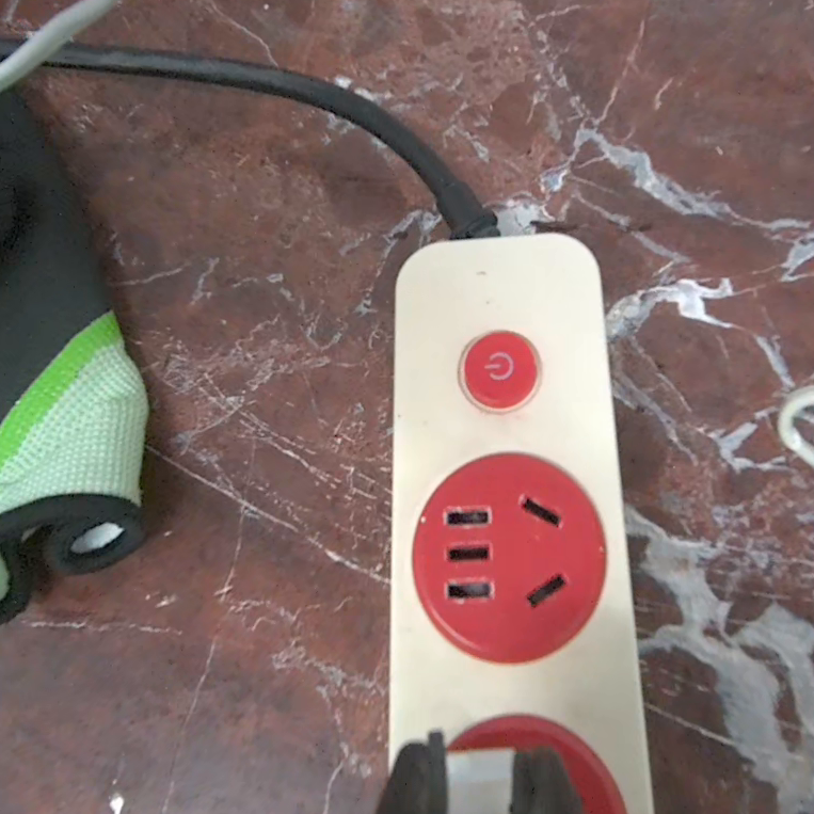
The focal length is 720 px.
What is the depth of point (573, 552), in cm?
13.9
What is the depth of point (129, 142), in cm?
22.1
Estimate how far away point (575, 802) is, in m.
0.080
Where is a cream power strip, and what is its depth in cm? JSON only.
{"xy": [514, 645], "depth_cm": 13.4}
